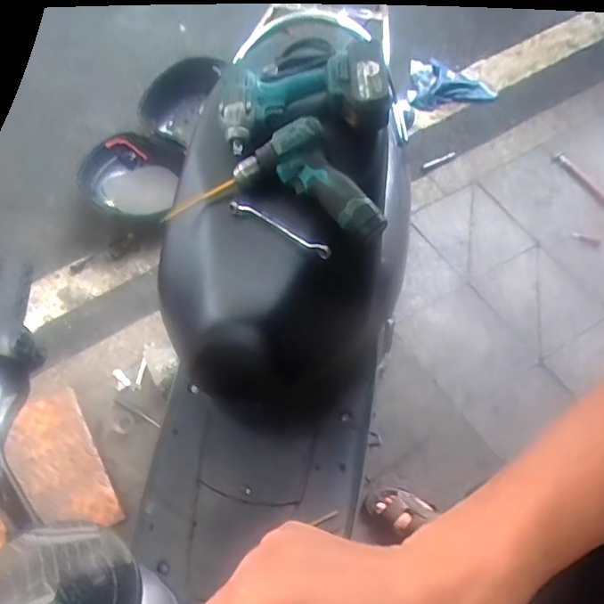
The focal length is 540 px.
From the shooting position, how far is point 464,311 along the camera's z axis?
155.0 cm

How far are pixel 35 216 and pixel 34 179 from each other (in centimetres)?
11.9

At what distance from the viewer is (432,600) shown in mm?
235

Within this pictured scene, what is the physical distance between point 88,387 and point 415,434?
0.82 meters

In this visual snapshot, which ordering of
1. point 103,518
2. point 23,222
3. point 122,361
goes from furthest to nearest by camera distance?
point 23,222
point 122,361
point 103,518

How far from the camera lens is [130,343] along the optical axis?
4.801 ft

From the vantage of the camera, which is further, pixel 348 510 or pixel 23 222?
pixel 23 222

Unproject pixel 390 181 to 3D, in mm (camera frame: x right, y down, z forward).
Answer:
(161, -219, 987)

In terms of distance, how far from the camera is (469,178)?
1.81m

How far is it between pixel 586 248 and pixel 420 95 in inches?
31.83

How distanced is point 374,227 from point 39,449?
1.01 meters

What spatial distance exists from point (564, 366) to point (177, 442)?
1.11m

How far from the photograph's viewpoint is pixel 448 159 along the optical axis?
74.52 inches

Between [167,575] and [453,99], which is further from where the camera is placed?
[453,99]

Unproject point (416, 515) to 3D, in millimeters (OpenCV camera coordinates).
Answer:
(256, 476, 1213)

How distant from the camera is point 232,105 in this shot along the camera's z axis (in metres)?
0.76

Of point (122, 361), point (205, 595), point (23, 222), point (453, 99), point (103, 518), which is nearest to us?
point (205, 595)

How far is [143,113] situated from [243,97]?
1.17 meters

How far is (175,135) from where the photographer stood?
1822 millimetres

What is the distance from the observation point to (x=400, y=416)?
4.356 feet

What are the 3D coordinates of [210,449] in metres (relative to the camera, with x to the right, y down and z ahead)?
(-0.167, 0.270, 0.993)

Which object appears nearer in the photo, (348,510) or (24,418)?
(348,510)

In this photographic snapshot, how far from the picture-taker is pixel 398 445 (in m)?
1.31
